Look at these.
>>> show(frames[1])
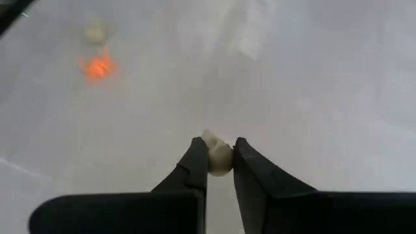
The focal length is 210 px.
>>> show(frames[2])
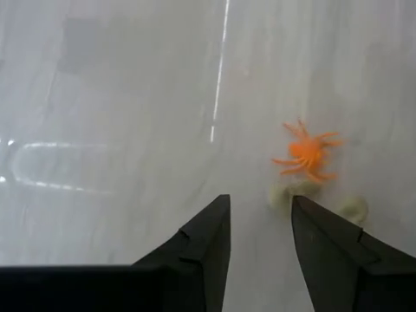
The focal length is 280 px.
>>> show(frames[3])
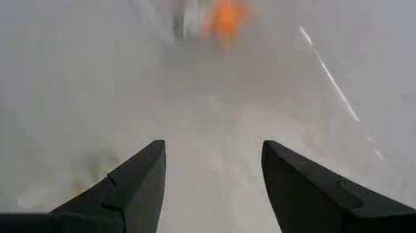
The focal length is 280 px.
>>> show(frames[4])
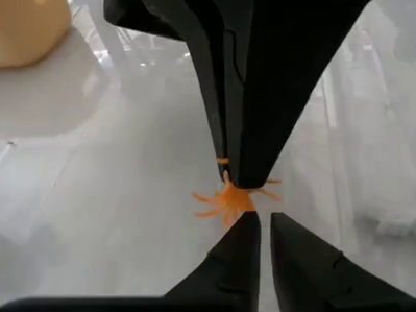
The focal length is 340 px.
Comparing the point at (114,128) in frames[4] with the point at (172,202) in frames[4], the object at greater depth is the point at (114,128) in frames[4].
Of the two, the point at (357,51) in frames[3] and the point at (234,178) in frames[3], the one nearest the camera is the point at (357,51) in frames[3].
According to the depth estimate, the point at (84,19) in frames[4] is 32.4 centimeters from the camera.
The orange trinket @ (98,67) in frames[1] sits 18.0 centimeters from the camera.
